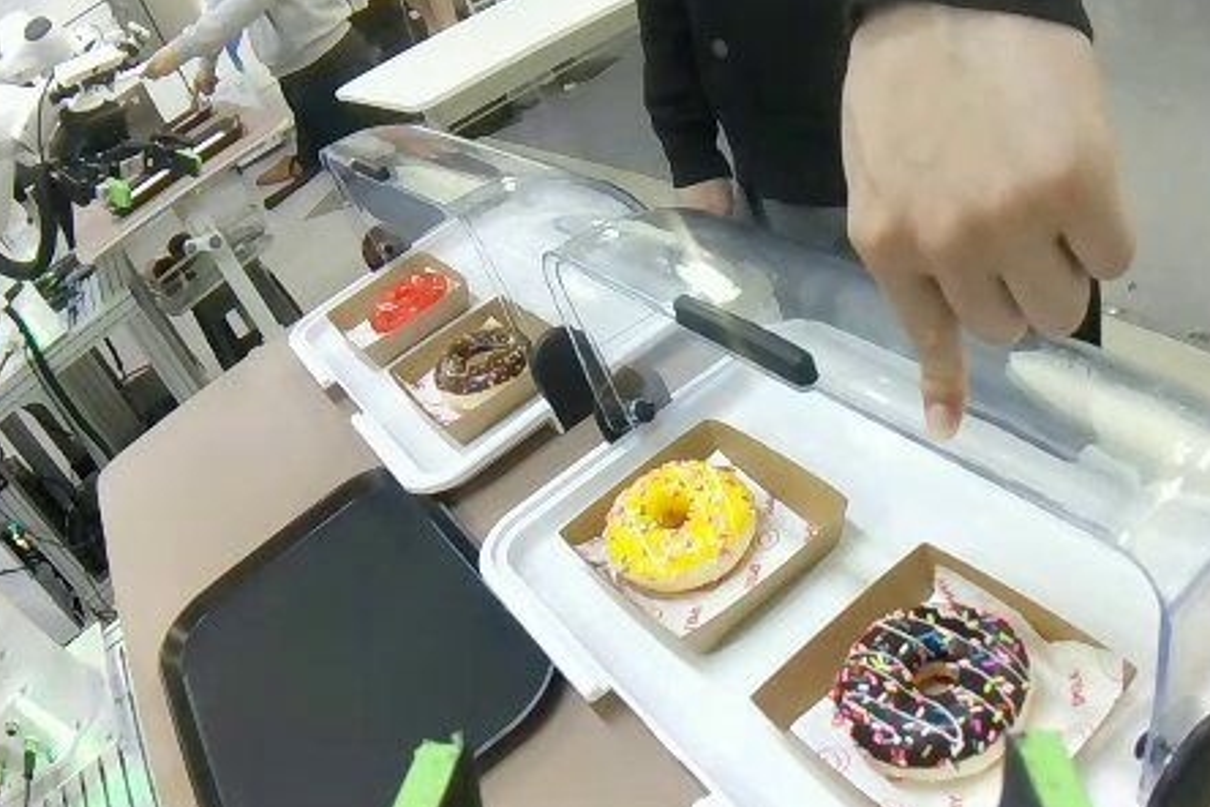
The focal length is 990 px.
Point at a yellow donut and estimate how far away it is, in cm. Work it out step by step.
Position in the image: (679, 530)
Opposite edges: (611, 561), (750, 492)
Size in pixels = √((750 − 611)² + (561 − 492)²) = 155 px
True size ≈ 9.0 cm
Depth = focal length × true size / size in pixels = 990 × 9.0 / 155 = 57.5 cm
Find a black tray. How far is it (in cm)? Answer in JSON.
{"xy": [284, 726], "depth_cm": 65.5}
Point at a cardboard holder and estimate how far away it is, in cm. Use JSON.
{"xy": [775, 473], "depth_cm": 58.7}
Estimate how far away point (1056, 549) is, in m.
0.491
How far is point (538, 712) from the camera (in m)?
0.568
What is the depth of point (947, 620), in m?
0.453
